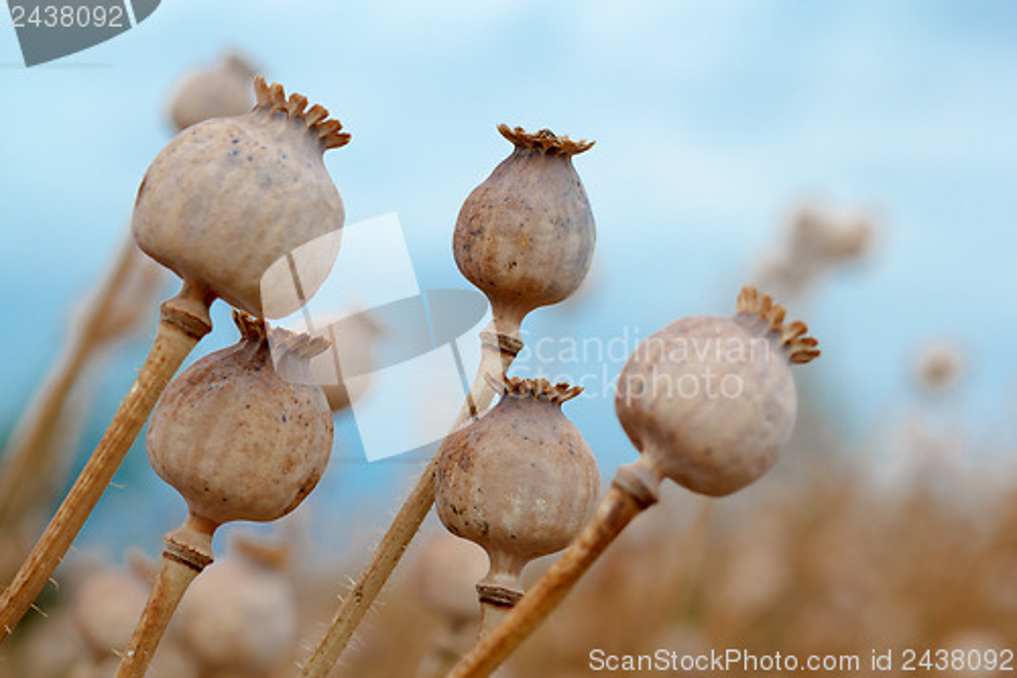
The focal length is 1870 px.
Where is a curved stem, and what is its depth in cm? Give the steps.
Location: (411, 512)
Endpoints: (314, 674), (517, 328)
Size in pixels = sqrt((517 - 314)^2 + (674 - 328)^2) = 401 px
Actual size ≈ 8.1 cm
Distance from the camera = focal length * actual size / size in pixels = 1870 * 8.1 / 401 = 37.8 cm
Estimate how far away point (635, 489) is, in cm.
32.5
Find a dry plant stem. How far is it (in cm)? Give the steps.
Location: (167, 591)
Endpoints: (127, 676), (204, 520)
Size in pixels = sqrt((204 - 127)^2 + (676 - 520)^2) = 174 px
Actual size ≈ 3.3 cm
Distance from the camera = focal length * actual size / size in pixels = 1870 * 3.3 / 174 = 35.5 cm
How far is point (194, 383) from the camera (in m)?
0.36
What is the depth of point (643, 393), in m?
0.34
